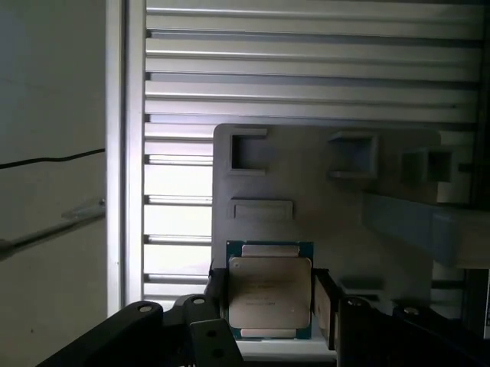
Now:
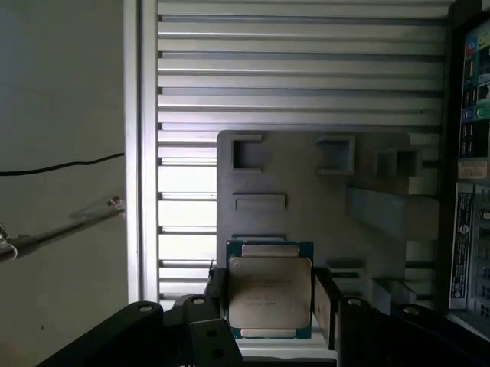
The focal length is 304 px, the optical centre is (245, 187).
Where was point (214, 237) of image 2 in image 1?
[209, 248]
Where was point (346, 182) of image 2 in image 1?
[364, 187]
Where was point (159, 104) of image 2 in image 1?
[147, 92]
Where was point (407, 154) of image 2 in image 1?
[440, 155]
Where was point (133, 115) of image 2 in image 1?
[116, 105]
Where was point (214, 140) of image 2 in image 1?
[210, 135]
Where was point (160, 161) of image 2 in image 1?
[147, 159]
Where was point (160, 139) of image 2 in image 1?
[147, 133]
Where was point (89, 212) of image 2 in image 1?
[82, 212]
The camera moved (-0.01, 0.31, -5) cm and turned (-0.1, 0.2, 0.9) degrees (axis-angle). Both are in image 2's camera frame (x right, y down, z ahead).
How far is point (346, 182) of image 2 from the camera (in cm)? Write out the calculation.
Match in image 1: (364, 187)
Lens distortion: small
With the camera's turn undone = (364, 187) rotated by (0.1, -0.2, -0.9) degrees = (363, 185)
Parallax in x = 363 - 346 = 17 px
Pixels from centre = 363 - 245 = 118 px
Depth = (focal length * move right - pixels from centre * move ahead) / parallax = (304 * (-0.01) - 118 * (-5)) / 17 = (-3.04 - (-590)) / 17 = 586.96 / 17 = 34.5 cm
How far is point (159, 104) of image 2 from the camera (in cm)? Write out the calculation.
Match in image 1: (147, 92)
Lens distortion: small
With the camera's turn undone = (147, 92) rotated by (0.1, -0.2, -0.9) degrees = (144, 93)
Parallax in x = 144 - 159 = -15 px
Pixels from centre = 144 - 245 = -101 px
Depth = (focal length * move right - pixels from centre * move ahead) / parallax = (304 * (-0.01) - (-101) * (-5)) / (-15) = (-3.04 - 505) / (-15) = -508.04 / (-15) = 33.9 cm
